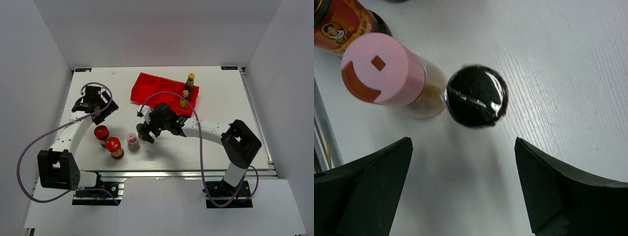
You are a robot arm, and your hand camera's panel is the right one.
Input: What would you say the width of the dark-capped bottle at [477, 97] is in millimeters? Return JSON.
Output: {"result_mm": 41}
